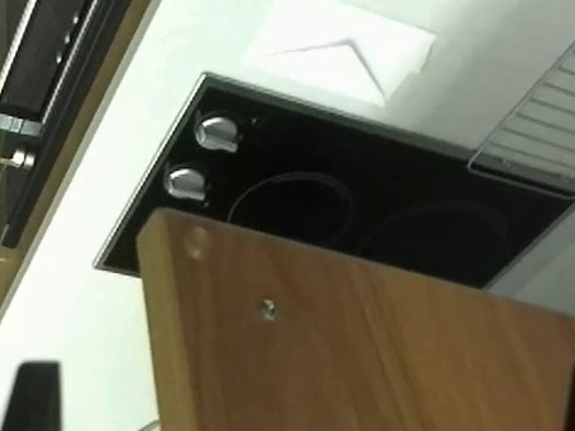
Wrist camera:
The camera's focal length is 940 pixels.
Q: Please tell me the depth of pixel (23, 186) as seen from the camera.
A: Around 47.8 in.
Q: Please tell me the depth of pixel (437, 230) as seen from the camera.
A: Around 45.9 in.
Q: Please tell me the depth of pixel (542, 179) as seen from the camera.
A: Around 44.7 in.
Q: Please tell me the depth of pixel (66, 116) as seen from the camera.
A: Around 44.0 in.
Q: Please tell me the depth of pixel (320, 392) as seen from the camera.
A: Around 11.6 in.
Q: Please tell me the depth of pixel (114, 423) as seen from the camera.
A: Around 54.2 in.
